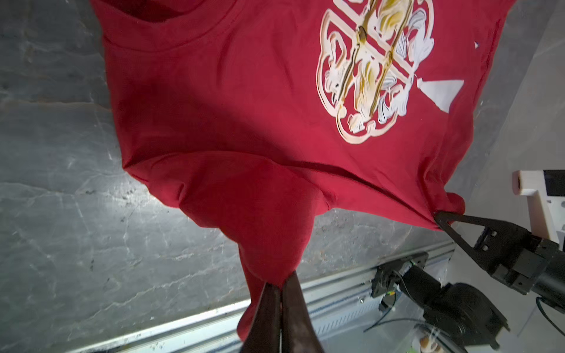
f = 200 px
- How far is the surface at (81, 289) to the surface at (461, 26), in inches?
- approximately 20.6 in
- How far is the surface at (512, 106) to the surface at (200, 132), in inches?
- approximately 29.2 in
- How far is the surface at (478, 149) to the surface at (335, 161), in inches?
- approximately 18.6 in
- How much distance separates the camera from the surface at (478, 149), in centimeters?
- approximately 47.4 cm
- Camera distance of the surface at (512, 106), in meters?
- approximately 0.498 m
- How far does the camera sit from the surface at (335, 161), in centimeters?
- approximately 23.8 cm
